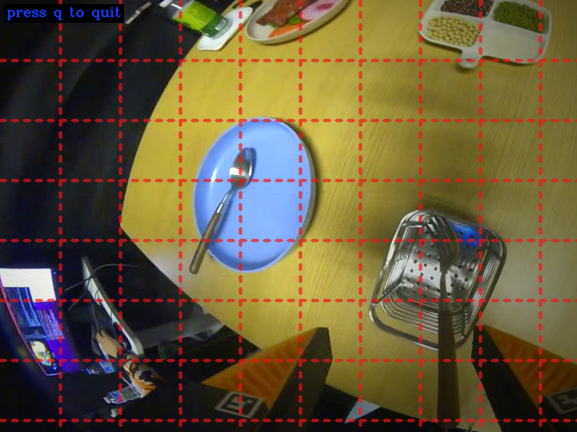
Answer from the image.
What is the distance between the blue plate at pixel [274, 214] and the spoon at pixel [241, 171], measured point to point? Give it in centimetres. Around 8.7 cm.
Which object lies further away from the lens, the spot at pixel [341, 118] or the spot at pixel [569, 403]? The spot at pixel [341, 118].
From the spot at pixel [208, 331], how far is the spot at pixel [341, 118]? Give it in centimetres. Around 145.2 cm.
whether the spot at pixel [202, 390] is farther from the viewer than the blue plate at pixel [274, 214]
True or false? False.
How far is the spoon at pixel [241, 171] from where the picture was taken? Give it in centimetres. Around 38.7 cm.
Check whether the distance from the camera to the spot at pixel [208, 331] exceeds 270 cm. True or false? False.
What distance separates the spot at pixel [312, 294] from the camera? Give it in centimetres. Around 32.7 cm.
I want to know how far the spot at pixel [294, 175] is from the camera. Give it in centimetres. Around 34.2 cm.
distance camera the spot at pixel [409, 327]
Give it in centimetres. Around 25.2 cm.
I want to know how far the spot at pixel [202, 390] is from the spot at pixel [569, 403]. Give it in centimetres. Around 11.9 cm.
